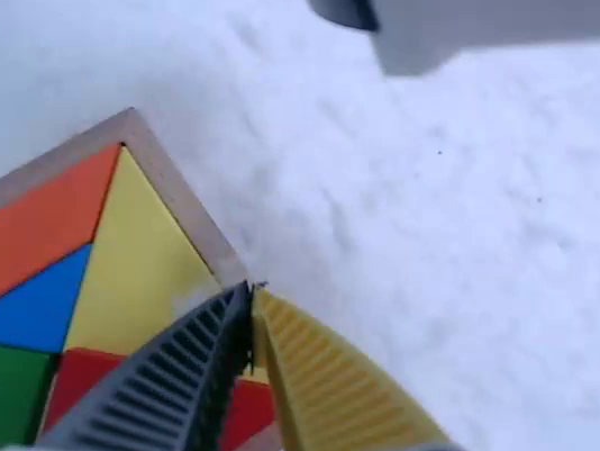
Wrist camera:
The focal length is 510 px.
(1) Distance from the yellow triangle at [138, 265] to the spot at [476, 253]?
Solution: 111 millimeters.
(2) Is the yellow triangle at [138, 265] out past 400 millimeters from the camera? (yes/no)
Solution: No.
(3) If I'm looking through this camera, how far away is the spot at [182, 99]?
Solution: 166 millimeters.
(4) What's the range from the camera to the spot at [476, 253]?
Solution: 175 millimeters.
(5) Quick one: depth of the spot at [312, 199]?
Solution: 169 millimeters.
